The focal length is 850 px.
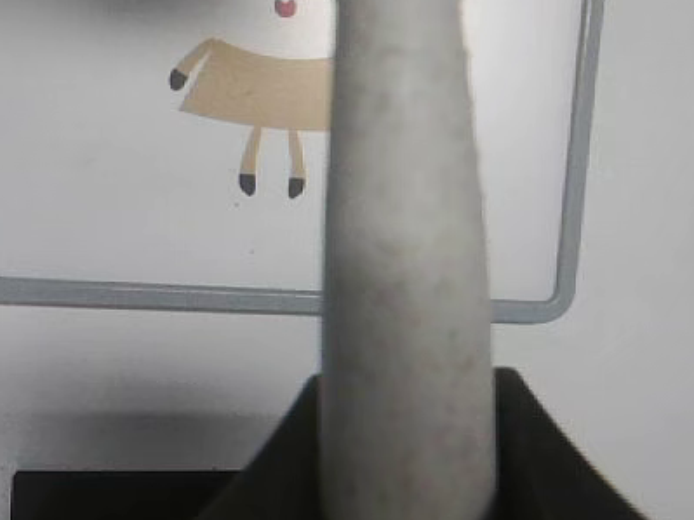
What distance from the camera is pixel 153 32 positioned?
0.278m

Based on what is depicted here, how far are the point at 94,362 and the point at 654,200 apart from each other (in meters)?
0.203

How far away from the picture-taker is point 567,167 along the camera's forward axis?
297 mm

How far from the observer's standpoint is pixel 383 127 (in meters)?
0.088

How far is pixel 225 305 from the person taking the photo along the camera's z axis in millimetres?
290

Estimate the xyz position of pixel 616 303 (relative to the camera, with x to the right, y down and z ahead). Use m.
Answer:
(0.099, 0.016, 0.306)

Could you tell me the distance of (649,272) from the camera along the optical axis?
30.6 cm

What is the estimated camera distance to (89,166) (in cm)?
28.1

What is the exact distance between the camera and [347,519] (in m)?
0.087

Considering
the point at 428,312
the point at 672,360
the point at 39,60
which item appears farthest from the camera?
the point at 672,360

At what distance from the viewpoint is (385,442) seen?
0.278 feet

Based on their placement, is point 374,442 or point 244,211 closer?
point 374,442

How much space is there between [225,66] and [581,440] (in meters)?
0.183

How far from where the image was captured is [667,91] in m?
0.299

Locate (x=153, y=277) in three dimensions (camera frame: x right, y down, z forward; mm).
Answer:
(-63, 6, 286)

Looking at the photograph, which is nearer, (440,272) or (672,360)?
(440,272)

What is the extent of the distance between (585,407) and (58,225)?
0.193 m

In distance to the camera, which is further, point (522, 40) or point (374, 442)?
point (522, 40)

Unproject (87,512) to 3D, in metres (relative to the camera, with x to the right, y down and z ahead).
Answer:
(-0.085, 0.083, 0.293)

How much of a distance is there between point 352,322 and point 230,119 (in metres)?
0.206

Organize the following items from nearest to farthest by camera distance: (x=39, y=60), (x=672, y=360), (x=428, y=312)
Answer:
1. (x=428, y=312)
2. (x=39, y=60)
3. (x=672, y=360)

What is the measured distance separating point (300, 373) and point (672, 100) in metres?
0.165
